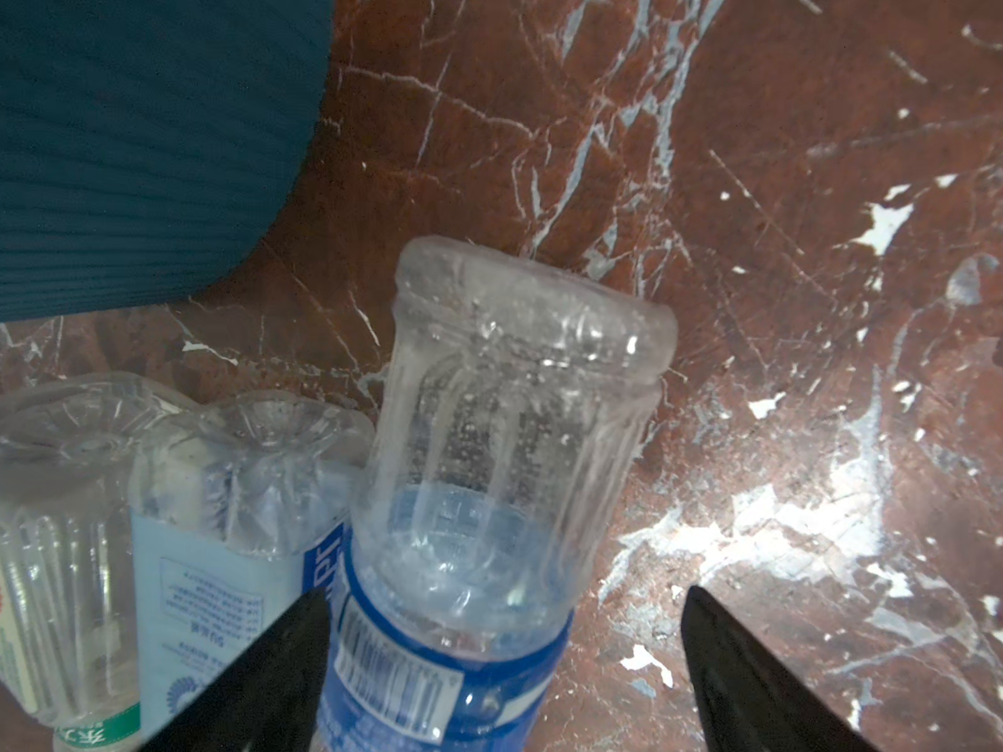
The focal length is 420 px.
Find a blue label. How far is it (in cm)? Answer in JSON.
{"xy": [409, 698], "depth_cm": 8.6}
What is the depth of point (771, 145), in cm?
10.7
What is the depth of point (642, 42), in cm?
11.1
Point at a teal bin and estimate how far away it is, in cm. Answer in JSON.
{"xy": [108, 129], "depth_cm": 8.7}
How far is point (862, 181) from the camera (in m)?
0.104
